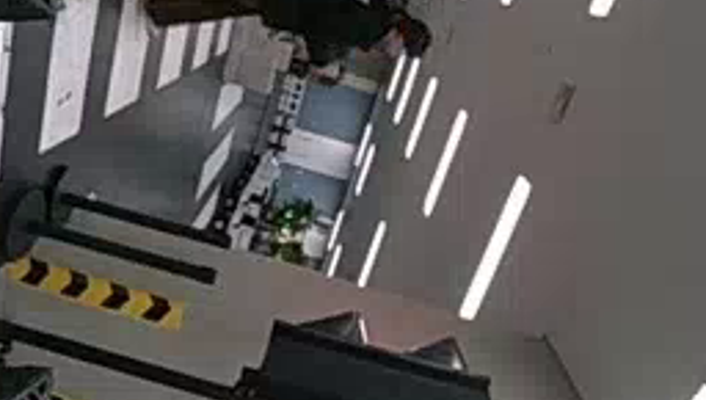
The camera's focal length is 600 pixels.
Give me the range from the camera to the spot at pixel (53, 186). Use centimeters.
271.1 centimeters

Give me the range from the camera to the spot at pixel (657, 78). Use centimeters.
317.0 centimeters

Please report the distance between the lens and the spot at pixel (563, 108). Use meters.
4.153 meters

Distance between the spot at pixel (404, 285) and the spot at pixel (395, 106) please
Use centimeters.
580.2 centimeters

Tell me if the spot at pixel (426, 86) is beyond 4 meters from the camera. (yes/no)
yes

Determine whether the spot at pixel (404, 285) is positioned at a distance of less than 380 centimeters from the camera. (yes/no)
no

